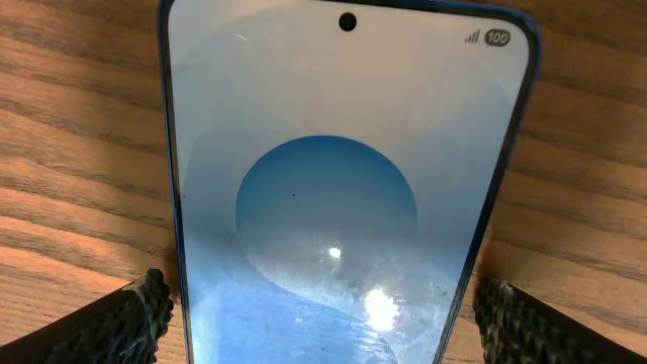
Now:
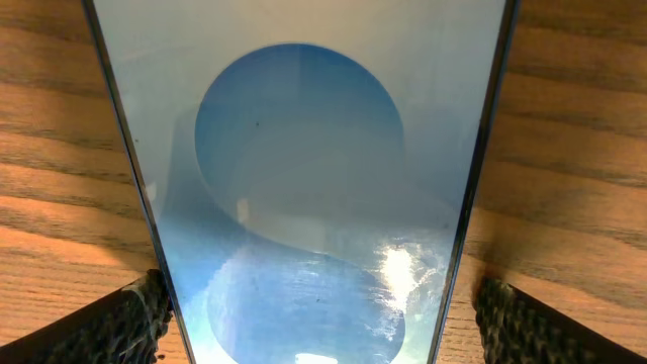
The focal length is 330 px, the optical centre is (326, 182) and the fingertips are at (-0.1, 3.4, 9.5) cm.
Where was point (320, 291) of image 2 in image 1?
[326, 340]
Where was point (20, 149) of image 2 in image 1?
[72, 188]
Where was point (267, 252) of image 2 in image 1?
[283, 300]
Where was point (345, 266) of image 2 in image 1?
[351, 320]
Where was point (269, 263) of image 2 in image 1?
[283, 311]
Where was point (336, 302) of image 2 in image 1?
[339, 352]
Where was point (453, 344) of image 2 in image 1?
out of view
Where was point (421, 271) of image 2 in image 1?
[419, 330]
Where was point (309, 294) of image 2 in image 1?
[316, 342]
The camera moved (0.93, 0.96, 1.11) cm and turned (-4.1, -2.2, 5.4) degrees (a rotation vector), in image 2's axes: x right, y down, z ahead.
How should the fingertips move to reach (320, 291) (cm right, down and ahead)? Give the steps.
In image 1: (326, 340)
Lens distortion: small
Without the rotation = (326, 340) rotated by (4.1, 2.2, -5.4) degrees = (352, 311)
Shift in x = 352 - 320 = 32 px
Pixels from centre = 352 - 326 = 26 px
Depth = (focal length × move right - pixels from centre × move ahead) / shift = (330 × 0.93 - 26 × 1.11) / 32 = (306.9 - 28.86) / 32 = 278.04 / 32 = 8.7 cm
Right of the camera = (x - centre x) × depth / focal length = (320 - 326) × 8.7 / 330 = -0.2 cm
Down from the camera = (y - centre y) × depth / focal length = (291 - 182) × 8.7 / 330 = 2.9 cm
Offset = (right, down, depth) - fingertips = (-0.2, 2.9, 8.7) - (-0.1, 3.4, 9.5) = (-0.1, -0.5, -0.8) cm
Between the fingers? yes
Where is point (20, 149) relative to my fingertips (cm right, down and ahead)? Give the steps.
In image 1: (72, 188)
Lens distortion: small
Without the rotation = (72, 188) rotated by (4.1, 2.2, -5.4) degrees = (92, 187)
Shift in x = 92 - 20 = 72 px
Pixels from centre = 92 - 326 = -234 px
Depth = (focal length × move right - pixels from centre × move ahead) / shift = (330 × 0.93 - (-234) × 1.11) / 72 = (306.9 - (-259.74)) / 72 = 566.64 / 72 = 7.9 cm
Right of the camera = (x - centre x) × depth / focal length = (20 - 326) × 7.9 / 330 = -7.3 cm
Down from the camera = (y - centre y) × depth / focal length = (149 - 182) × 7.9 / 330 = -0.8 cm
Offset = (right, down, depth) - fingertips = (-7.3, -0.8, 7.9) - (-0.1, 3.4, 9.5) = (-7.2, -4.2, -1.6) cm
Between the fingers? no
